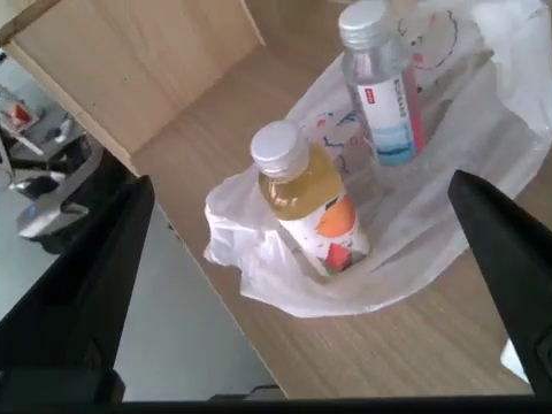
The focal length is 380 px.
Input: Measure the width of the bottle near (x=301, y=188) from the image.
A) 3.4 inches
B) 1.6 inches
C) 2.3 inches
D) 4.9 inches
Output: C
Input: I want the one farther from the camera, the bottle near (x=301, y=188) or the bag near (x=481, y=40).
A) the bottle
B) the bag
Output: B
